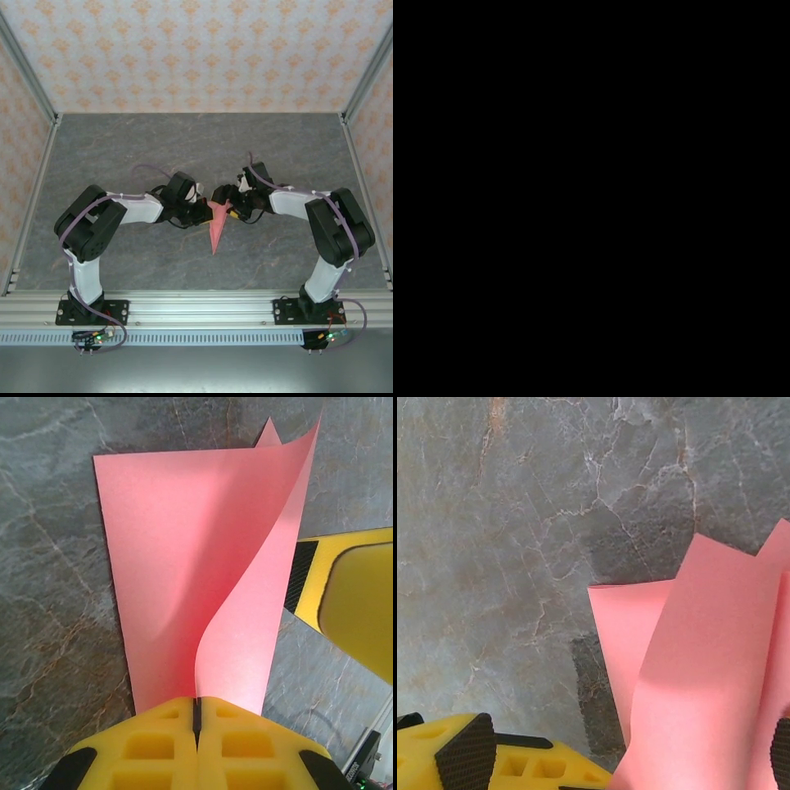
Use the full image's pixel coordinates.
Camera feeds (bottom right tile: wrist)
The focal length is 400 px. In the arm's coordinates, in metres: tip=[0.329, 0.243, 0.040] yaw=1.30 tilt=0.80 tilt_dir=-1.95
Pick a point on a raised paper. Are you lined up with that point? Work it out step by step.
Raised paper: at (731, 679)
Spot straight below the gripper: (641, 727)
Gap right in the image ≈ 0.018 m
Gap up in the image ≈ 0.018 m
Image right, in the arm's axes = (cos(yaw), sin(yaw)) = (cos(1.30), sin(1.30)) = (0.267, 0.964)
Image up, in the arm's axes = (-sin(yaw), cos(yaw)) = (-0.964, 0.267)
Move = gap right × image right + gap up × image up = 0.018 × (0.267, 0.964) + 0.018 × (-0.964, 0.267) = (-0.013, 0.022) m
New position = tip + move = (0.329, 0.243) + (-0.013, 0.022) = (0.316, 0.265) m
Distance to move = √((-0.013)² + 0.022²) = 0.026 m
Lined up (within 0.02 m)? 0.026 ≥ 0.02, so no
